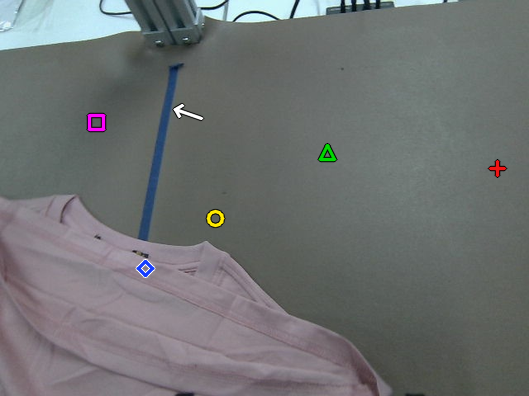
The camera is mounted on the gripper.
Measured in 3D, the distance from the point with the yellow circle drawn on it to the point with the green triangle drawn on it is 12.1 centimeters.
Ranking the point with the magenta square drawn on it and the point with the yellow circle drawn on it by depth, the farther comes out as the point with the magenta square drawn on it.
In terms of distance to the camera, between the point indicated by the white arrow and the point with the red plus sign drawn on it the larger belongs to the point indicated by the white arrow.
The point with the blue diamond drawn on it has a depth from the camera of 34.4 centimeters.
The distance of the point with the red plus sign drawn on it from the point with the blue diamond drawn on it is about 31.8 centimeters.
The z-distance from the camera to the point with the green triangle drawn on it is 35.8 centimeters.
